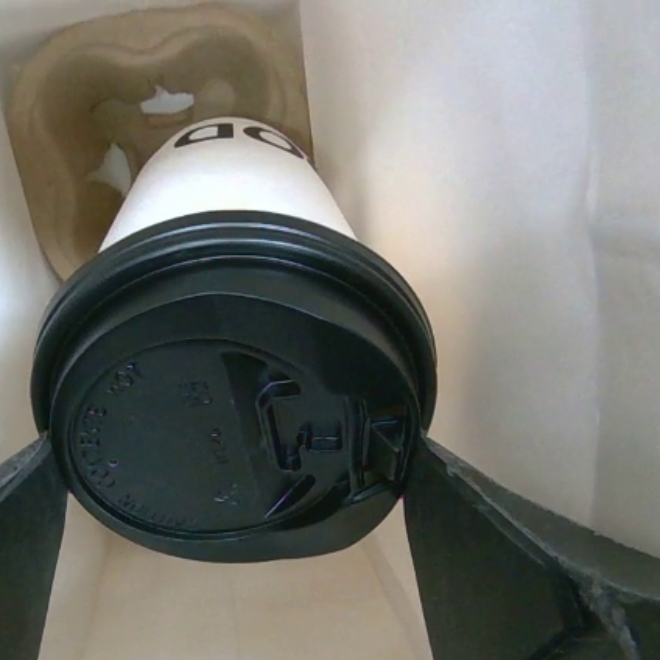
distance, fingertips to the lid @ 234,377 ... 31 millimetres
